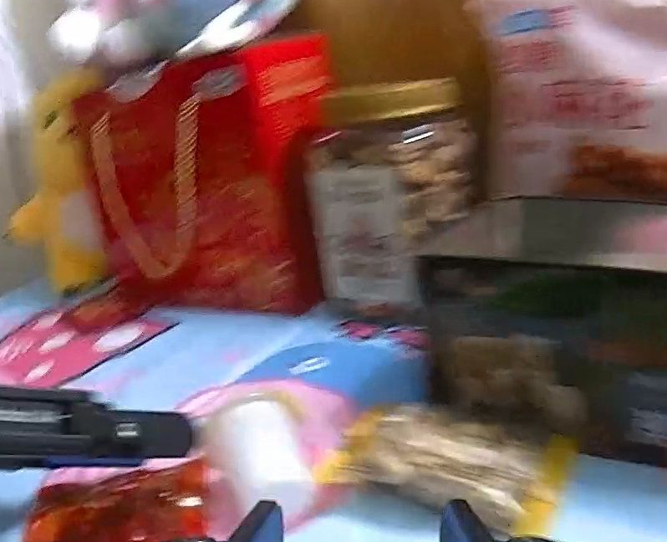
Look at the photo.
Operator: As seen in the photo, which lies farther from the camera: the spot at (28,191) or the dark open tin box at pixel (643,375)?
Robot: the spot at (28,191)
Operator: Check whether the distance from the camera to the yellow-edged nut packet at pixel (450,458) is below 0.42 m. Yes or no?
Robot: yes
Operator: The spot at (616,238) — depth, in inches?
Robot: approx. 9.0 in
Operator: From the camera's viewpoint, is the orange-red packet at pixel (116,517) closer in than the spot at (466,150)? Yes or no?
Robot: yes
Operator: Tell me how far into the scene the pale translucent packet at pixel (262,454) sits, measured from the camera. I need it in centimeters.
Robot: approx. 22.7 cm
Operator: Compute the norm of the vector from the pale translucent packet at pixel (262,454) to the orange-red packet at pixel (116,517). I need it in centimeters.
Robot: approx. 6.7 cm
